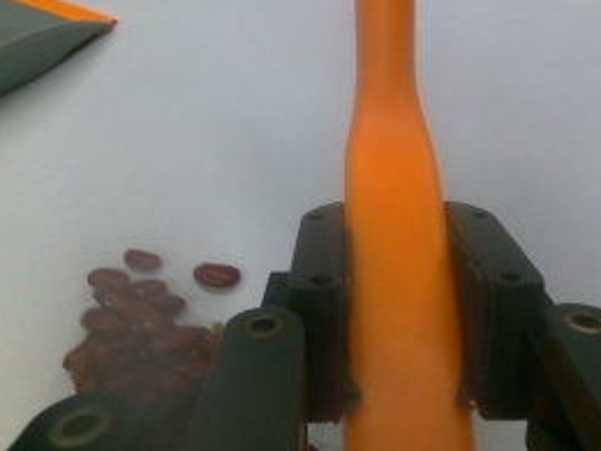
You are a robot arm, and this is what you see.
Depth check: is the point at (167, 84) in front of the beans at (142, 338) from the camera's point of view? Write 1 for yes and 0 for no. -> 0
